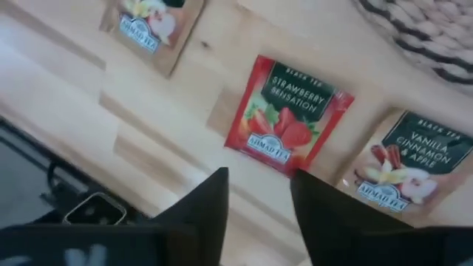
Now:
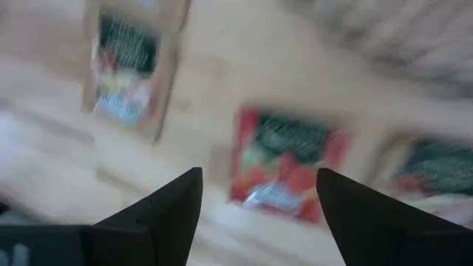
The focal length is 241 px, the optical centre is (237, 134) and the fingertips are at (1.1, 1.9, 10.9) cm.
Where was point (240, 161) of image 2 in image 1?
[245, 110]
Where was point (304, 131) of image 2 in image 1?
[308, 91]
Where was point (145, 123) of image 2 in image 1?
[162, 56]
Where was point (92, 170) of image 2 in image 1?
[96, 95]
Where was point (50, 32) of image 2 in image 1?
out of view
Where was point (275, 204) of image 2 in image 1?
[267, 156]
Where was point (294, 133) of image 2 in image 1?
[299, 92]
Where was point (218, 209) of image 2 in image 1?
[214, 153]
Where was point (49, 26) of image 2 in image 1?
out of view
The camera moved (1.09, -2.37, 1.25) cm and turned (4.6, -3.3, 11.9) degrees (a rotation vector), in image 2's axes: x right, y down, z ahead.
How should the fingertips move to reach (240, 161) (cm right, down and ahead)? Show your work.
In image 1: (245, 110)
Lens distortion: small
Without the rotation = (245, 110) rotated by (-4.6, 3.3, -11.9) degrees = (256, 127)
Parallax in y = 127 - 161 = -34 px
Pixels from centre = 127 - 134 = -7 px
Depth = (focal length * move down - pixels from centre * move ahead) / parallax = (241 * (-2.37) - (-7) * 1.25) / (-34) = (-571.17 - (-8.75)) / (-34) = -562.42 / (-34) = 16.5 cm
Right of the camera = (x - centre x) * depth / focal length = (240 - 237) * 16.5 / 241 = 0.2 cm
Down from the camera = (y - centre y) * depth / focal length = (161 - 134) * 16.5 / 241 = 1.8 cm
From the fingertips = (right, down, depth) - fingertips = (0.2, 1.8, 16.5) - (1.1, 1.9, 10.9) = (-0.9, -0.1, 5.6) cm
If I closed now, would that point be between the fingertips? no
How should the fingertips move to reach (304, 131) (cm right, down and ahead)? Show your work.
In image 1: (308, 91)
Lens distortion: small
Without the rotation = (308, 91) rotated by (-4.6, 3.3, -11.9) degrees = (314, 95)
Parallax in y = 95 - 131 = -36 px
Pixels from centre = 95 - 134 = -39 px
Depth = (focal length * move down - pixels from centre * move ahead) / parallax = (241 * (-2.37) - (-39) * 1.25) / (-36) = (-571.17 - (-48.75)) / (-36) = -522.42 / (-36) = 14.5 cm
Right of the camera = (x - centre x) * depth / focal length = (304 - 237) * 14.5 / 241 = 4.0 cm
Down from the camera = (y - centre y) * depth / focal length = (131 - 134) * 14.5 / 241 = -0.2 cm
From the fingertips = (right, down, depth) - fingertips = (4.0, -0.2, 14.5) - (1.1, 1.9, 10.9) = (2.9, -2.1, 3.6) cm
If I closed now, would that point be between the fingertips? no
